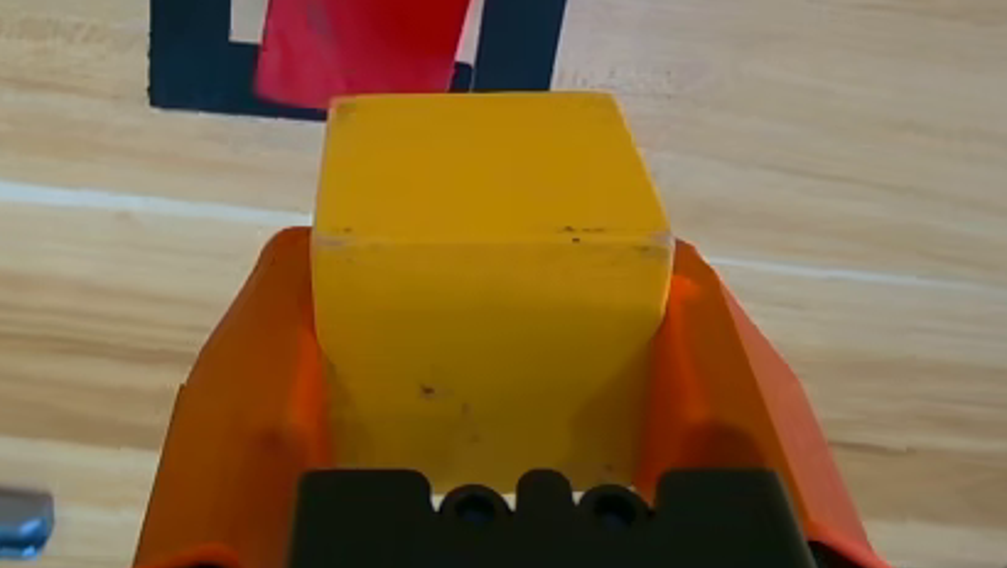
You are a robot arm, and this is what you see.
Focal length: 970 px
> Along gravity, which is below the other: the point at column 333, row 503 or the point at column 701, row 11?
the point at column 701, row 11
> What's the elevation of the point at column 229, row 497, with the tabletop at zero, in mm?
163 millimetres
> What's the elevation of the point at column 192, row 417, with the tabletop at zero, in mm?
150 millimetres
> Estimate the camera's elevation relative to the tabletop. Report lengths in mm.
232 millimetres
